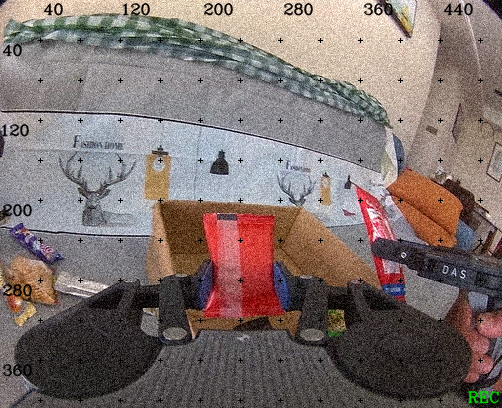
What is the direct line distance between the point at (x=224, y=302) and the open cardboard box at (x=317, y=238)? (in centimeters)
30.9 cm

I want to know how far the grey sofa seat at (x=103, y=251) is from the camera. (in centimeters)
35.1 cm

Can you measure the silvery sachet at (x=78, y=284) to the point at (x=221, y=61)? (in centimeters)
59.2 cm

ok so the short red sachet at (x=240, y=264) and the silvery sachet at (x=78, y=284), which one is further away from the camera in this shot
The silvery sachet

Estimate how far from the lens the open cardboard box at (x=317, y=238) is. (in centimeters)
41.3 cm

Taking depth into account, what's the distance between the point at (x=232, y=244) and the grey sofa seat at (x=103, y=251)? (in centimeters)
31.0 cm

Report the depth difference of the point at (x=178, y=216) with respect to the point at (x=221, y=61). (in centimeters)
-18.8 cm

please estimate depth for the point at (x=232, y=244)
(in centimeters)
15.7 cm

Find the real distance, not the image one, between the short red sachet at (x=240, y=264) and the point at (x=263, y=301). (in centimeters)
3.0 cm

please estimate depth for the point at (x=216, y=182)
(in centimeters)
62.0 cm

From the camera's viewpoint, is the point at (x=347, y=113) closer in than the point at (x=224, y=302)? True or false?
False

